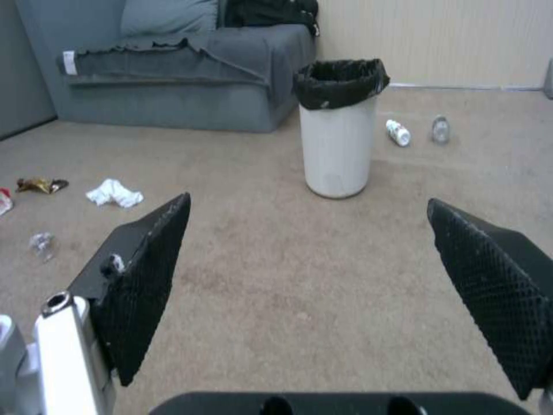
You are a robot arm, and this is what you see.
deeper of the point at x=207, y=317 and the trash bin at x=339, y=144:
trash bin at x=339, y=144
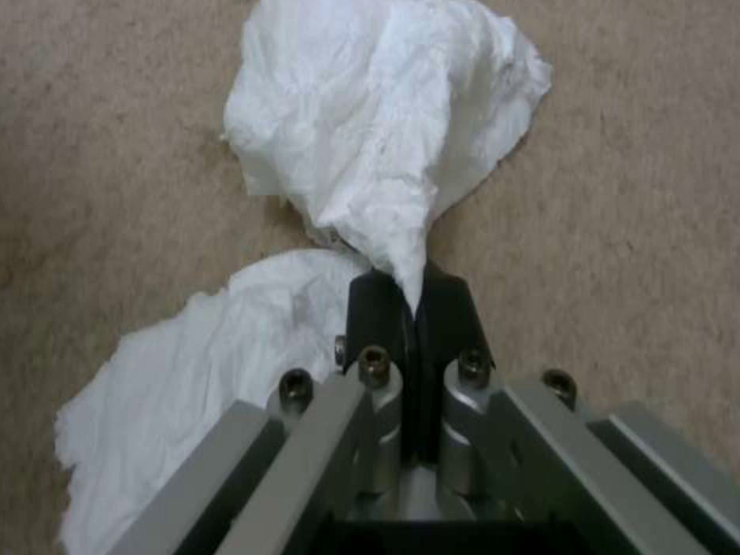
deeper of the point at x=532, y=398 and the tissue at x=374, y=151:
tissue at x=374, y=151
